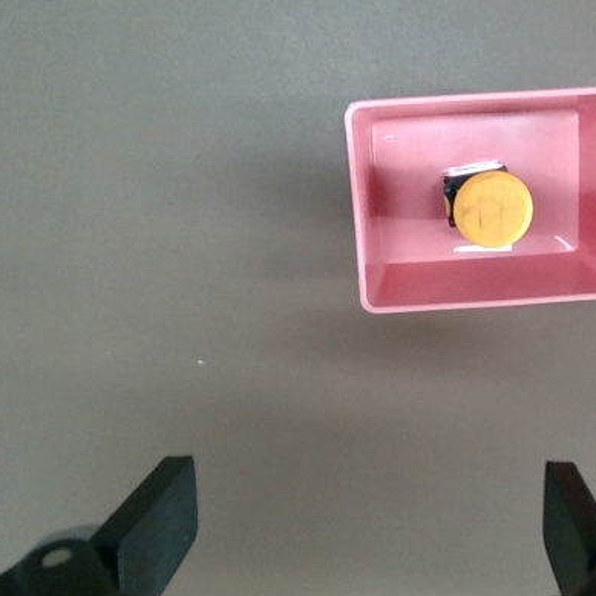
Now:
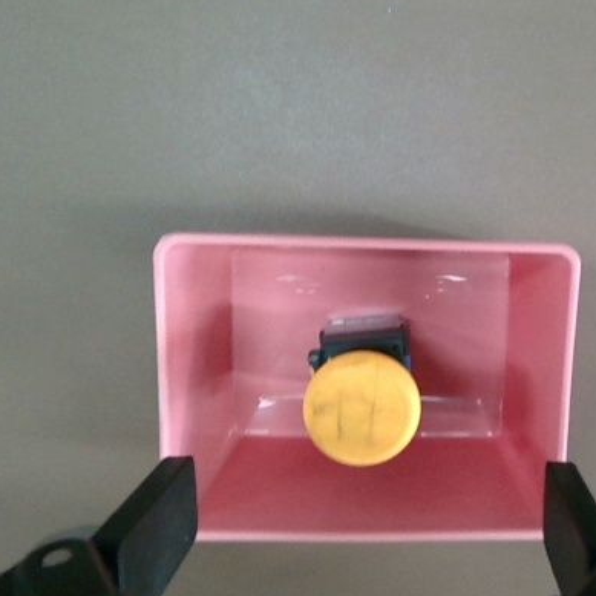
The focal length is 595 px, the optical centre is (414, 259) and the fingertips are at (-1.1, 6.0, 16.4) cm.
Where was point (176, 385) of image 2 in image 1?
[363, 211]
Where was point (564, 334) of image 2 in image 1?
out of view
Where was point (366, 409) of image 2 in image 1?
[497, 208]
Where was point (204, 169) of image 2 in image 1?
[345, 65]
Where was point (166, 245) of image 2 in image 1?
[352, 110]
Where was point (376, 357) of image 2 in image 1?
[501, 173]
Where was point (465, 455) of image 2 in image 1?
[555, 259]
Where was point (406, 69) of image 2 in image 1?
out of view
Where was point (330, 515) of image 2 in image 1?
[470, 293]
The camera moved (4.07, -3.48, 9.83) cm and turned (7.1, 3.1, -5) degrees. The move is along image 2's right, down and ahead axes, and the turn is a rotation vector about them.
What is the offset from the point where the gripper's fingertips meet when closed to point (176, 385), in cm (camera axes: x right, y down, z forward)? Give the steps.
Same point in image 1: (363, 211)
Lens distortion: small
With the camera's turn undone = (363, 211) rotated by (-7.1, -3.1, 5) degrees = (332, 279)
Shift in x = 332 - 176 = 156 px
Pixels from centre = 332 - 414 = -82 px
Depth = (focal length * move right - pixels from centre * move ahead) / shift = (595 * 4.07 - (-82) * 9.83) / 156 = (2421.65 - (-806.06)) / 156 = 3227.71 / 156 = 20.7 cm
Right of the camera = (x - centre x) * depth / focal length = (176 - 414) * 20.7 / 595 = -8.3 cm
Down from the camera = (y - centre y) * depth / focal length = (385 - 259) * 20.7 / 595 = 4.4 cm
Offset = (right, down, depth) - fingertips = (-8.3, 4.4, 20.7) - (-1.1, 6.0, 16.4) = (-7.2, -1.6, 4.3) cm
Between the fingers? no
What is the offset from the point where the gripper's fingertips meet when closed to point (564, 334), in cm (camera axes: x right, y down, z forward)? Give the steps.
Same point in image 1: out of view, so can't triangulate
Estimated depth ≈ 21.1 cm
Right of the camera = (x - centre x) * depth / focal length = (564 - 414) * 21.1 / 595 = 5.3 cm
Down from the camera = (y - centre y) * depth / focal length = (334 - 259) * 21.1 / 595 = 2.7 cm
Offset = (right, down, depth) - fingertips = (5.3, 2.7, 21.1) - (-1.1, 6.0, 16.4) = (6.4, -3.3, 4.7) cm
Between the fingers? no
